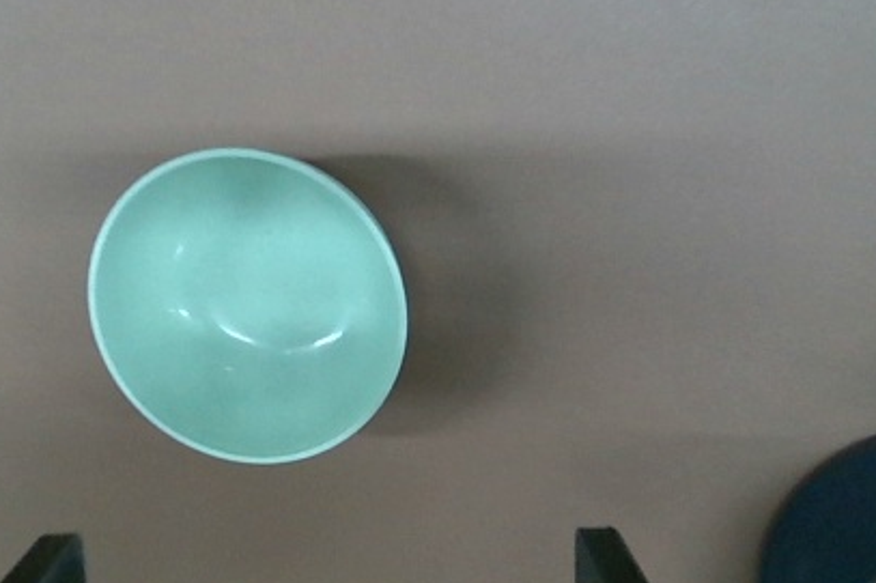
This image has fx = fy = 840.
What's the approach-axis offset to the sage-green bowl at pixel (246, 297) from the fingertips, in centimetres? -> 23 cm
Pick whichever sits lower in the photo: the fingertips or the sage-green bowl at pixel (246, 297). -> the fingertips
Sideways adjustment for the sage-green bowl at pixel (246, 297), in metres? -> 0.05 m left
